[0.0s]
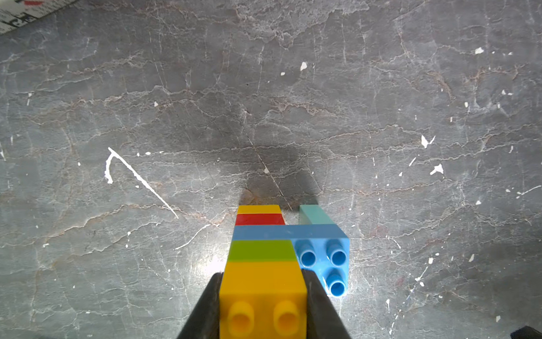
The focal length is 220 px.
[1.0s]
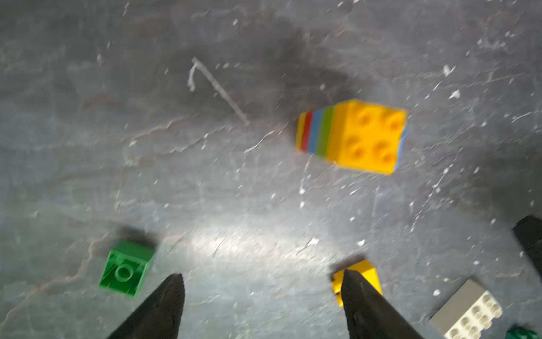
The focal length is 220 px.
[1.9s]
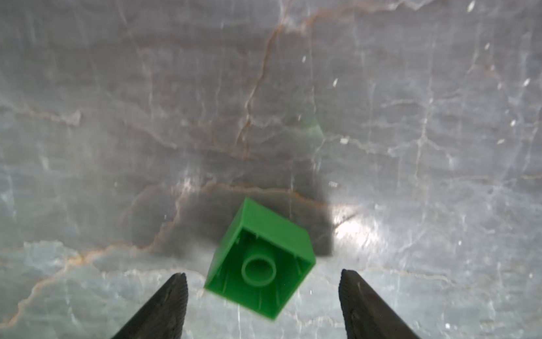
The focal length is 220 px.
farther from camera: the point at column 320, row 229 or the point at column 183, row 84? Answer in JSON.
{"result": "point at column 320, row 229"}
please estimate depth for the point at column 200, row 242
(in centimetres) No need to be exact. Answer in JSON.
{"result_cm": 10}
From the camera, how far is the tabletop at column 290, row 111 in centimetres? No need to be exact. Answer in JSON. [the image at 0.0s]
{"result_cm": 16}
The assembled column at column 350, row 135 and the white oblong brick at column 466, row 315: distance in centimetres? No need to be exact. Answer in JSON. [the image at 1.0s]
{"result_cm": 26}
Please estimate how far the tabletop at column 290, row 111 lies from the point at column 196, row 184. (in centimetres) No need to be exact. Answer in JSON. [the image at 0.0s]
{"result_cm": 9}
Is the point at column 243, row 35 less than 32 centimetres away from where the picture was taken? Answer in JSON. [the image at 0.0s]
{"result": true}
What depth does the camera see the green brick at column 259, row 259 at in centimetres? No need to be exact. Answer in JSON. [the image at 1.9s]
{"result_cm": 9}
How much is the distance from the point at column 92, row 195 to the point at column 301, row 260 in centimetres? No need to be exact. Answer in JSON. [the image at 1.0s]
{"result_cm": 20}
